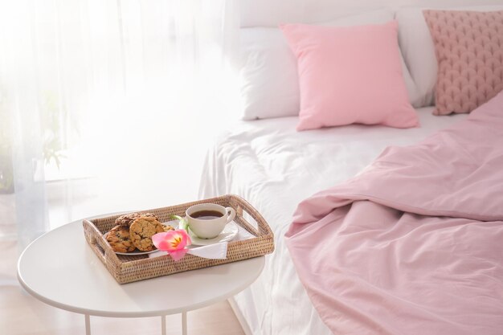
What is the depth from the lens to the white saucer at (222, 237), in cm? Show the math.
Opposite edges: (190, 239), (238, 230)
Physical size parallel to the image plane ~ 10.8 cm
Size in the image = sqrt((238 - 190)**2 + (239 - 230)**2) = 49 px
Focal length ~ 710 px
Distance from the camera = focal length * physical size / size in the image = 710 * 10.8 / 49 = 156.5 cm
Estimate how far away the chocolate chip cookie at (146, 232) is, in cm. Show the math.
Opposite edges: (145, 215), (145, 251)
Physical size parallel to the image plane ~ 7.7 cm
Size in the image = 251 - 215 = 36 px
Distance from the camera = focal length * physical size / size in the image = 710 * 7.7 / 36 = 151.9 cm
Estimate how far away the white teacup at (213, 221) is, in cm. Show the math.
Opposite edges: (185, 217), (235, 217)
Physical size parallel to the image plane ~ 11.0 cm
Size in the image = 235 - 185 = 50 px
Distance from the camera = focal length * physical size / size in the image = 710 * 11.0 / 50 = 156.2 cm
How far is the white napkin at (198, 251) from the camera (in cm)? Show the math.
Opposite edges: (150, 257), (227, 246)
Physical size parallel to the image plane ~ 16.0 cm
Size in the image = sqrt((227 - 150)**2 + (257 - 246)**2) = 78 px
Distance from the camera = focal length * physical size / size in the image = 710 * 16.0 / 78 = 145.6 cm
